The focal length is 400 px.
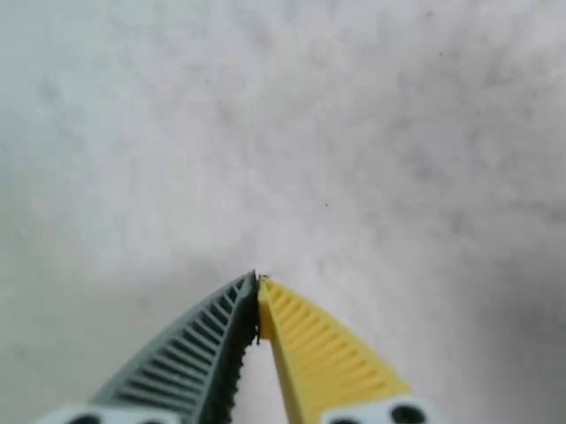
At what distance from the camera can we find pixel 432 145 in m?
0.15

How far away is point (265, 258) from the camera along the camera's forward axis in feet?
0.49

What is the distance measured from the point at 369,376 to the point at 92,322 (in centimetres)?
10.8

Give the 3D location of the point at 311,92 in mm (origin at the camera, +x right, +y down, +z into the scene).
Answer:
(11, -48, 159)

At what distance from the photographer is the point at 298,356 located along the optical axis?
95mm

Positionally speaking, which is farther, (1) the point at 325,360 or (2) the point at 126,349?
(2) the point at 126,349

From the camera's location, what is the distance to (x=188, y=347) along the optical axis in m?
0.09

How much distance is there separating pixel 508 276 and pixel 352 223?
0.188 ft

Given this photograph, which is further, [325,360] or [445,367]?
[445,367]

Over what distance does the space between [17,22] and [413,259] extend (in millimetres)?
193

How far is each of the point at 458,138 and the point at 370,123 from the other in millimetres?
33

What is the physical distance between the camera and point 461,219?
14.6cm

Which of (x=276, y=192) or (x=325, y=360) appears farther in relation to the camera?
(x=276, y=192)

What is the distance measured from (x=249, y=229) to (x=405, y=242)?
58mm

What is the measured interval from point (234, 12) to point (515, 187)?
13.0 cm

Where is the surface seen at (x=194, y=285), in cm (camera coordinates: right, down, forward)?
(-3.4, 2.7, 14.8)

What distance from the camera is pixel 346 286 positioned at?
0.474 feet

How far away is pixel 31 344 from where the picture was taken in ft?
0.49

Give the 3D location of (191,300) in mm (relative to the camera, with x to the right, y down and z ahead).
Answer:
(-34, 32, 147)

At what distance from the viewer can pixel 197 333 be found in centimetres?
9.9

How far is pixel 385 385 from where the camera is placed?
0.279ft
